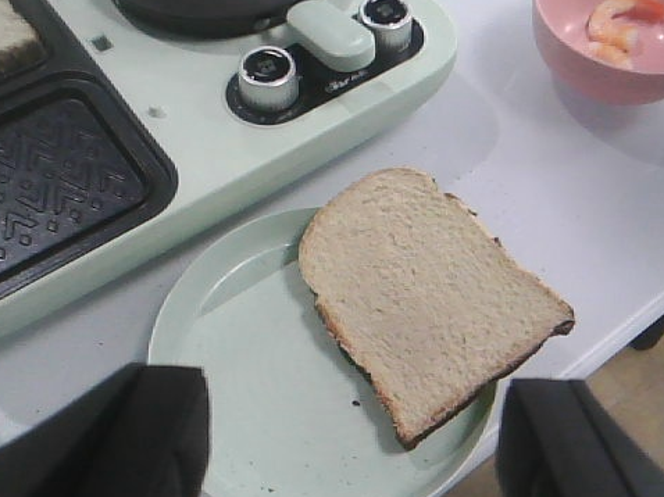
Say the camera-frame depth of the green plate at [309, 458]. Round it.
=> about 14 in
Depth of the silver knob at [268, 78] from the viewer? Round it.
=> about 15 in
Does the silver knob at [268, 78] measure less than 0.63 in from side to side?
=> no
